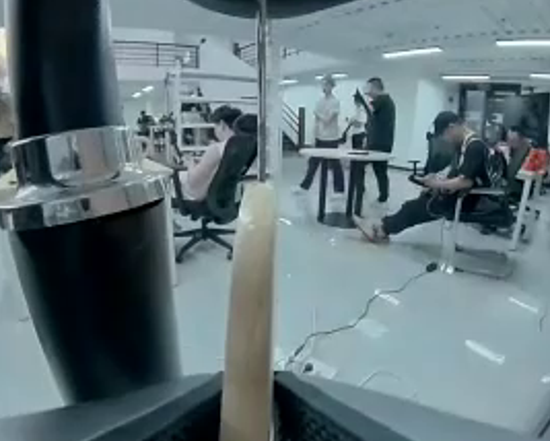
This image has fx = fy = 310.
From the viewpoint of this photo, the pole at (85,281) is 3.2 inches away.
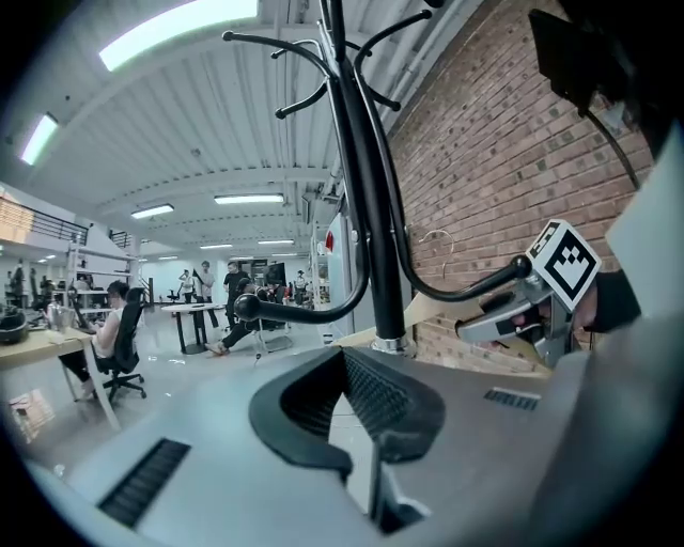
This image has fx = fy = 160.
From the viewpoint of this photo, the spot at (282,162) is 85.5 inches away.
